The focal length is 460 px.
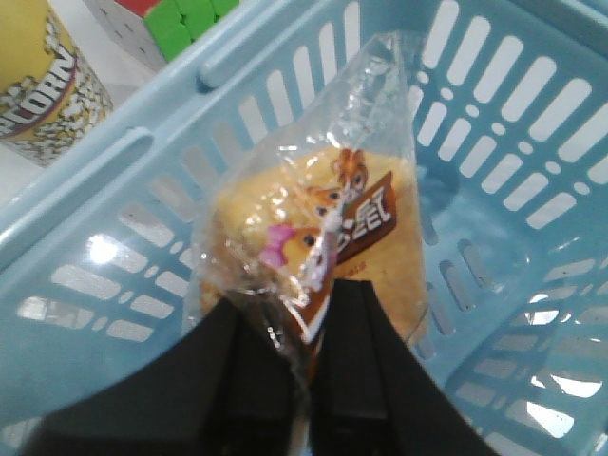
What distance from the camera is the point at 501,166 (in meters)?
0.304

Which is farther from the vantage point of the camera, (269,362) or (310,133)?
(310,133)

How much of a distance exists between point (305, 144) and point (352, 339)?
61 millimetres

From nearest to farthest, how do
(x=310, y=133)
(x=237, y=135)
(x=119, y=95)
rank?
(x=310, y=133)
(x=237, y=135)
(x=119, y=95)

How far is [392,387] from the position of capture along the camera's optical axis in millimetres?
75

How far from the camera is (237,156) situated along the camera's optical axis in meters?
0.255

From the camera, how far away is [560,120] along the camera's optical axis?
0.244m

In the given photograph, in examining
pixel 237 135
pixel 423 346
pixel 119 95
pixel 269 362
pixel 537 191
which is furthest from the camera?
pixel 119 95

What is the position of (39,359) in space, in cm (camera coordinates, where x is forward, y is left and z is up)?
(21.9, 12.4, -7.1)

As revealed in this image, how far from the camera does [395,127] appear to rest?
0.460 ft

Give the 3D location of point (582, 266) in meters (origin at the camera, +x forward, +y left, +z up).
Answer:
(0.273, -0.162, -0.035)

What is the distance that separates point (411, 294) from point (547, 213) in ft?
0.619

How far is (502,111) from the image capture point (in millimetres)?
270

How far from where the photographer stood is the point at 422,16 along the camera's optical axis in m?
0.257

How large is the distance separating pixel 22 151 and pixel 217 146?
0.217m

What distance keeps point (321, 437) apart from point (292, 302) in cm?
2.4

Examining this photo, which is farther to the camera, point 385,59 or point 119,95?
point 119,95

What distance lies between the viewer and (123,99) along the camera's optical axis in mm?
415

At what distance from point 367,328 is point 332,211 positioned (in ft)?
0.092

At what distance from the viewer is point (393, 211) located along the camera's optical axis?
14.2 centimetres

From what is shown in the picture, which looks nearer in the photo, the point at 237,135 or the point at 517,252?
the point at 237,135

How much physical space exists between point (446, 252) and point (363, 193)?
23.4cm

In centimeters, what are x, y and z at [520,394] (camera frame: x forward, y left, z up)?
(22.7, -10.4, -9.1)
